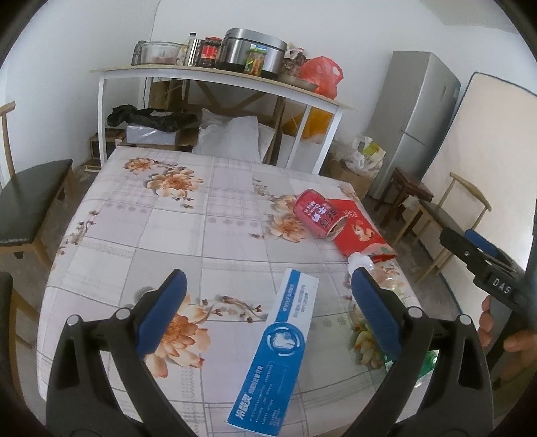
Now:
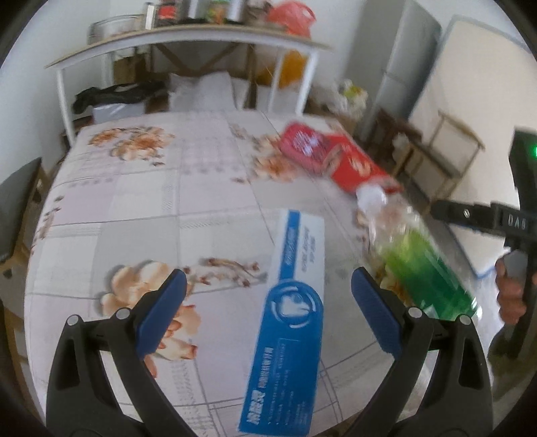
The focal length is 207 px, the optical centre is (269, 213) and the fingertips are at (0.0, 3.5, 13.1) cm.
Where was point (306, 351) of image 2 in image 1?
[287, 373]
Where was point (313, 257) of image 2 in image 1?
[304, 308]
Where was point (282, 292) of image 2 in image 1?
[276, 329]
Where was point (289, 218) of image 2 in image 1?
[290, 275]
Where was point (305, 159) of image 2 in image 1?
[314, 224]
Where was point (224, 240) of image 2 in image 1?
[237, 284]
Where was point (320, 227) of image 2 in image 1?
[314, 286]
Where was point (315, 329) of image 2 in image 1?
[297, 359]
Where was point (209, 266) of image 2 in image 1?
[223, 302]
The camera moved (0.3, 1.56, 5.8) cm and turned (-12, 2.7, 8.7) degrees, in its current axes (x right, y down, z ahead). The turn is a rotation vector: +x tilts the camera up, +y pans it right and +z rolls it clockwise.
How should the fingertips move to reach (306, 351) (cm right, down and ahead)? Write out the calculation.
Match in image 1: (287, 373)
Lens distortion: too large to triangulate
Depth: about 11.3 cm
Right of the camera: about 2.4 cm
Down from the camera: about 9.2 cm
From the fingertips = (right, down, depth) - fingertips = (2.4, 9.2, 11.3) - (0.0, 3.5, 13.1) = (2.4, 5.7, -1.8) cm
Between the fingers? no
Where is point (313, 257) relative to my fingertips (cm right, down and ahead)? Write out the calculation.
Match in image 1: (304, 308)
Lens distortion: too large to triangulate
Depth: about 17.1 cm
Right of the camera: about 3.8 cm
Down from the camera: about 3.8 cm
From the fingertips = (right, down, depth) - fingertips = (3.8, 3.8, 17.1) - (0.0, 3.5, 13.1) = (3.8, 0.3, 4.0) cm
Between the fingers? no
